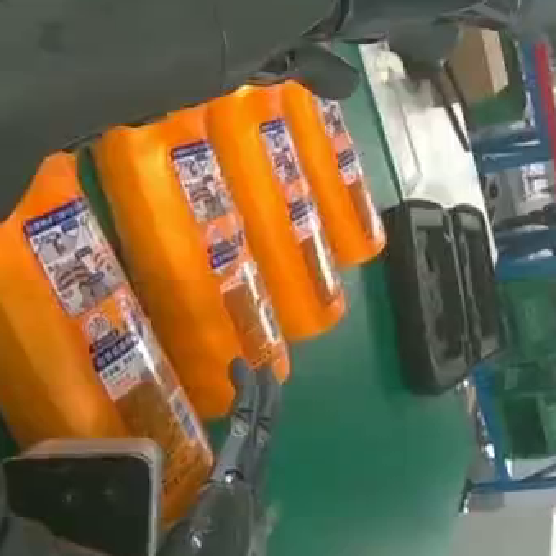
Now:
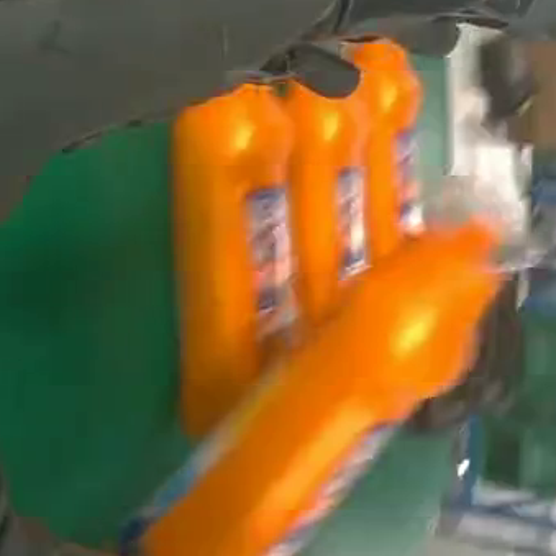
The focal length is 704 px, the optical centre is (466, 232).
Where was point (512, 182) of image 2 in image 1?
[452, 142]
